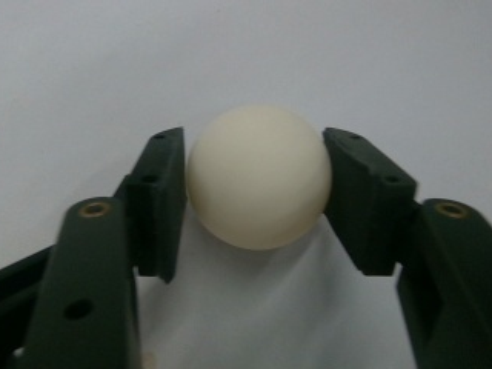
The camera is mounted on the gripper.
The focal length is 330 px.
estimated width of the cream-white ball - 3.9 cm.
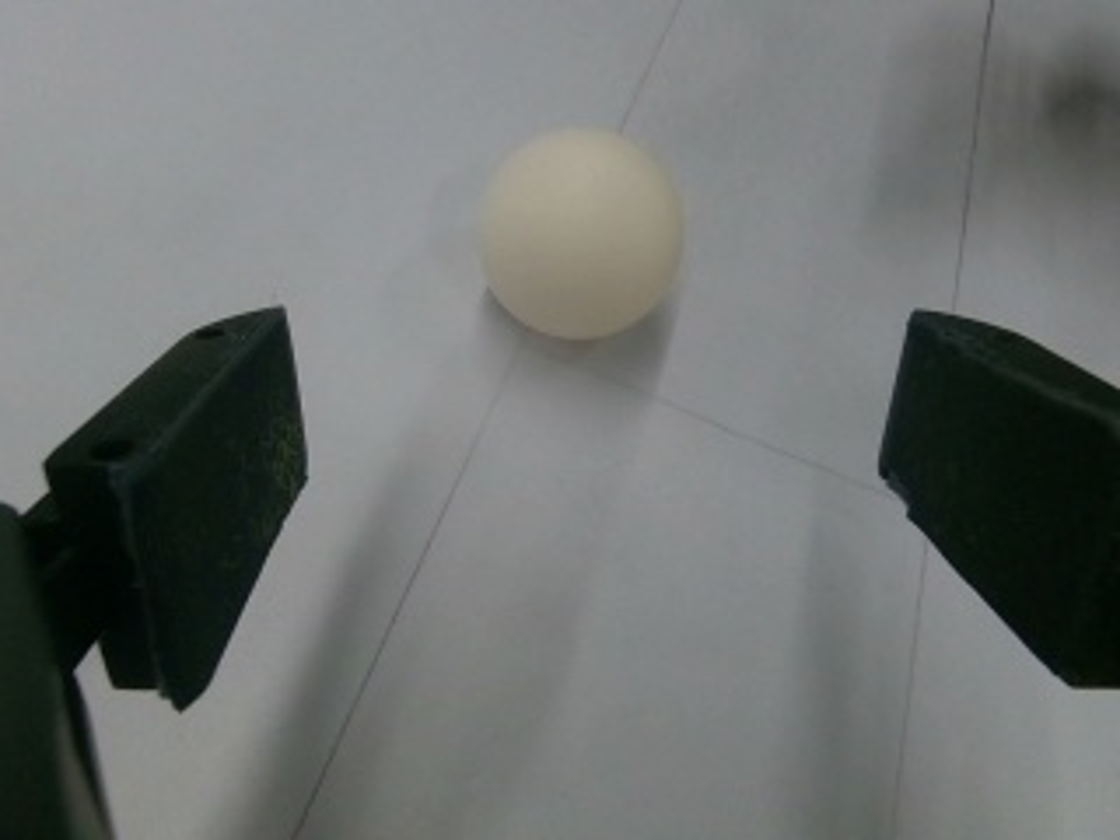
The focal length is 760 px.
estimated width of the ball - 3.7 cm.
